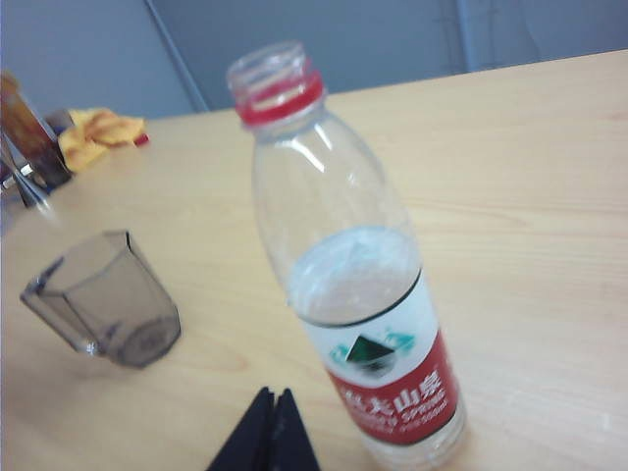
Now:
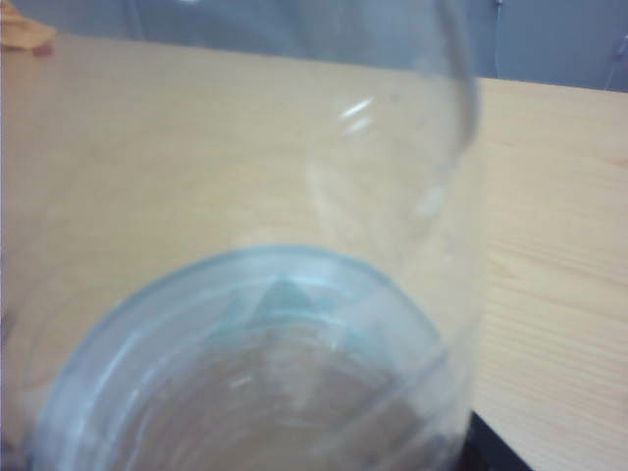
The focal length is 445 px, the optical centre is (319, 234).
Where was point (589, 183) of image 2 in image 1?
[588, 138]
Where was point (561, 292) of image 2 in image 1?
[563, 227]
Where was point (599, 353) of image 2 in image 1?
[589, 262]
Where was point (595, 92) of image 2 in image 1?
[598, 53]
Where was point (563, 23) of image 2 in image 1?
out of view
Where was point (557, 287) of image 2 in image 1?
[560, 224]
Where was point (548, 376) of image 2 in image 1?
[552, 283]
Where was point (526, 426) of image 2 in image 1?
[537, 315]
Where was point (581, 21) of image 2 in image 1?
out of view
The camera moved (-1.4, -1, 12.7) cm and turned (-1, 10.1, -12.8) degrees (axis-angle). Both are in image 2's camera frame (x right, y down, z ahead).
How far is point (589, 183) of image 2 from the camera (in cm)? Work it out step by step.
In image 1: (588, 138)
Lens distortion: small
Without the rotation = (588, 138) rotated by (1, -10.1, 12.8) degrees = (505, 187)
Parallax in x = 505 - 589 = -84 px
Pixels from centre = 505 - 319 = 186 px
Depth = (focal length * move right - pixels from centre * move ahead) / parallax = (445 * (-1.4) - 186 * 12.7) / (-84) = (-623 - 2362.2) / (-84) = -2985.2 / (-84) = 35.5 cm
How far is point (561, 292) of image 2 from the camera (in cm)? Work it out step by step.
In image 1: (563, 227)
Lens distortion: small
Without the rotation = (563, 227) rotated by (1, -10.1, 12.8) degrees = (466, 262)
Parallax in x = 466 - 561 = -95 px
Pixels from centre = 466 - 319 = 147 px
Depth = (focal length * move right - pixels from centre * move ahead) / parallax = (445 * (-1.4) - 147 * 12.7) / (-95) = (-623 - 1866.9) / (-95) = -2489.9 / (-95) = 26.2 cm
